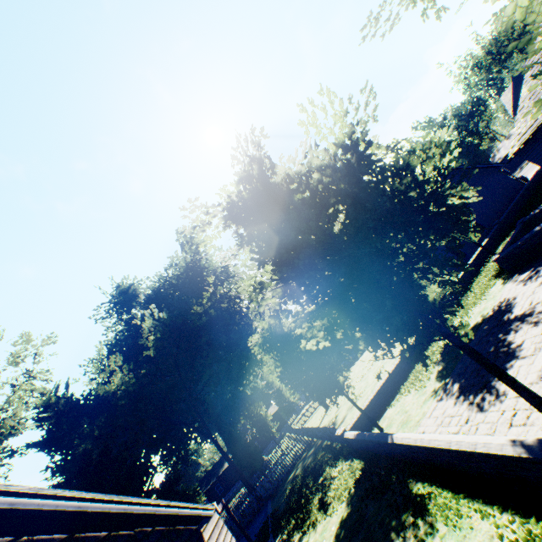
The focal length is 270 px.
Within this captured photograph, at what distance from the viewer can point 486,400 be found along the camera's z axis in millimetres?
7484

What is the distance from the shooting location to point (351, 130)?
4707 millimetres

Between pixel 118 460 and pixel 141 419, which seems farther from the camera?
pixel 118 460

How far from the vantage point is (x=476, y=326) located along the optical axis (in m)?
12.1

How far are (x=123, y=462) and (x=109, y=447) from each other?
7.38ft

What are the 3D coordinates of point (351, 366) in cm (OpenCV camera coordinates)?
(1278, 1522, 4328)

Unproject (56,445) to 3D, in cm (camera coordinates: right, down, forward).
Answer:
(-2274, 1852, 2870)

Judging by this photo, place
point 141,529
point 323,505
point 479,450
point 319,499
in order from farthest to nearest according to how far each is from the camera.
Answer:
point 319,499 > point 323,505 > point 141,529 > point 479,450

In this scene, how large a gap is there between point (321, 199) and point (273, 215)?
170 centimetres

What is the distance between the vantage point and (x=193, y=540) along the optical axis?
726 centimetres

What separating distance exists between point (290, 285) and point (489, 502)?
5615mm

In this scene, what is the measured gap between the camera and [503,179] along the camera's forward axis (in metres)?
26.9

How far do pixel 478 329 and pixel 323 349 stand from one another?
21.9 feet

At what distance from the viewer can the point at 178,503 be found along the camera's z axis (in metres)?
6.51

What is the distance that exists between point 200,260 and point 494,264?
118ft

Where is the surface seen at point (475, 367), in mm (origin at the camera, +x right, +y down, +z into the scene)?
(7063, 3349, 9359)

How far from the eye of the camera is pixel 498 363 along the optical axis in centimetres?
835

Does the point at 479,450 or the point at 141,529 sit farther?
the point at 141,529

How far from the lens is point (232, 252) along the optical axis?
7.14 meters

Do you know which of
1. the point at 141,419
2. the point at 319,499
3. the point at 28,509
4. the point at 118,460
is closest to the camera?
the point at 28,509

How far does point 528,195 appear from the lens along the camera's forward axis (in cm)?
2289

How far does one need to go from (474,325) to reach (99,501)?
14.5 metres

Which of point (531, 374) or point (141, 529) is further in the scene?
point (531, 374)
